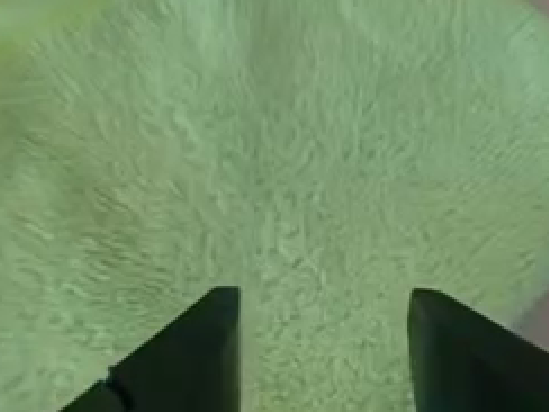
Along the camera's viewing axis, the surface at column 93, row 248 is 17.8 cm out.
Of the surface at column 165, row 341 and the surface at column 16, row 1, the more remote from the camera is the surface at column 16, row 1.
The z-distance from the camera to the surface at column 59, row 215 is 17.9 cm.
